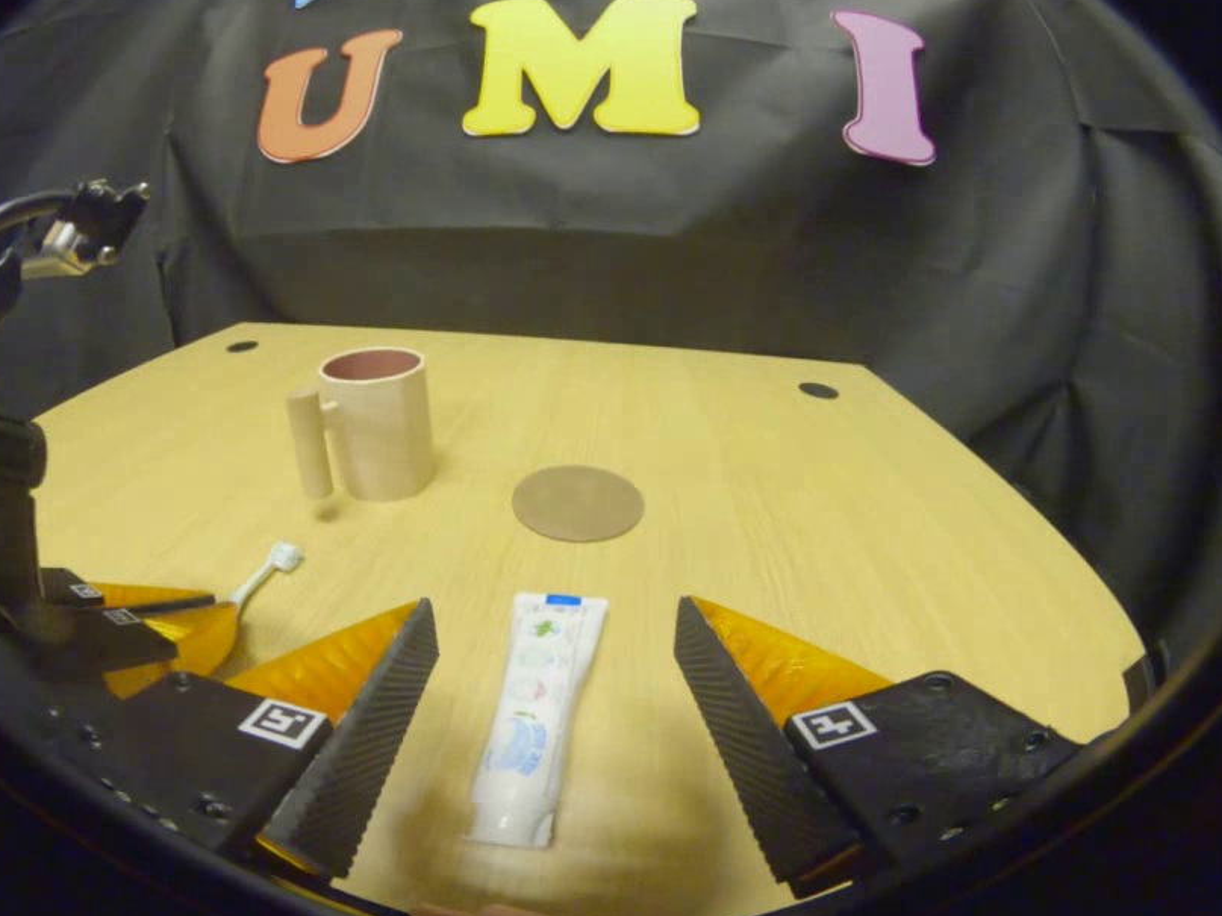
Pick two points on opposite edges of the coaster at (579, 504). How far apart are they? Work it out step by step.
Actual size ≈ 9.2 cm
Edge pixels: (512, 504), (644, 504)
Apparent size = 644 − 512 = 132 px
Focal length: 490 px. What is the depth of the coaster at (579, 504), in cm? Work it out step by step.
Distance from the camera = focal length × actual size ÷ apparent size = 490 × 9.2 ÷ 132 = 34.2 cm
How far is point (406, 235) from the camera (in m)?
0.683
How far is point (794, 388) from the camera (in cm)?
56.7
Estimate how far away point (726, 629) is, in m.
0.119
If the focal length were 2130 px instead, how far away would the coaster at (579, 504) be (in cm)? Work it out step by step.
Distance from the camera = focal length × actual size ÷ apparent size = 2130 × 9.2 ÷ 132 = 148.5 cm
